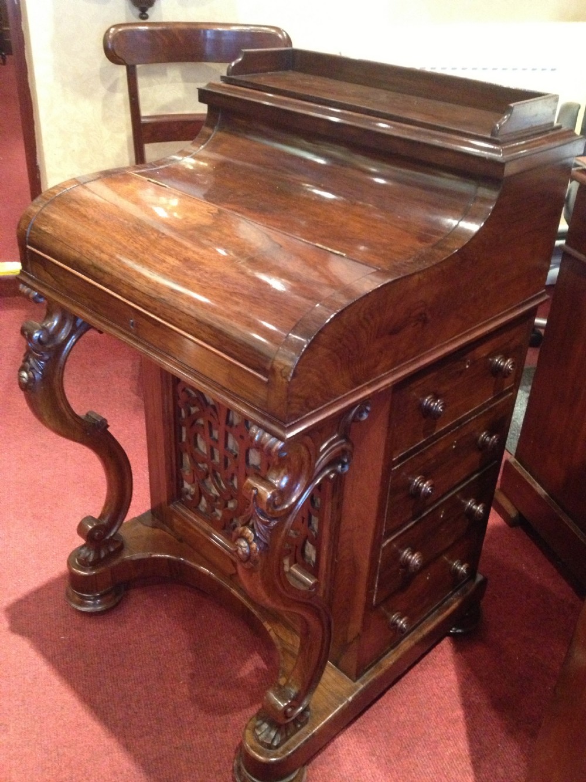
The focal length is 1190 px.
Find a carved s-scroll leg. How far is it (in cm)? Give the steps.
Position in the image: (283, 584)
Endpoints: (279, 745), (295, 440)
Size in pixels = sqrt((295 - 279)**2 + (745 - 440)**2) = 305 px
Physical size ~ 42.6 cm
Depth = focal length * physical size / size in pixels = 1190 * 42.6 / 305 = 166.2 cm
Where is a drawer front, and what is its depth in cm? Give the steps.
Position in the image: (436, 539)
Endpoints: (374, 598), (498, 469)
Size in pixels = sqrt((498 - 374)**2 + (598 - 469)**2) = 179 px
Physical size ~ 29.9 cm
Depth = focal length * physical size / size in pixels = 1190 * 29.9 / 179 = 198.8 cm
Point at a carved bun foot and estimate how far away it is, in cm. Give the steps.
Position in the image: (95, 599)
Endpoints: (67, 601), (122, 596)
Size in pixels = sqrt((122 - 67)**2 + (601 - 596)**2) = 55 px
Physical size ~ 10.1 cm
Depth = focal length * physical size / size in pixels = 1190 * 10.1 / 55 = 218.5 cm
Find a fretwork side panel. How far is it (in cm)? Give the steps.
Position in the image: (228, 472)
Endpoints: (175, 383), (319, 572)
Size in pixels = sqrt((319 - 175)**2 + (572 - 383)**2) = 238 px
Physical size ~ 40.8 cm
Depth = focal length * physical size / size in pixels = 1190 * 40.8 / 238 = 204.0 cm
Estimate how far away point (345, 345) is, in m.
1.531
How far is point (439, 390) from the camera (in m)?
1.791
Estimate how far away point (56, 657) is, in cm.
210.1
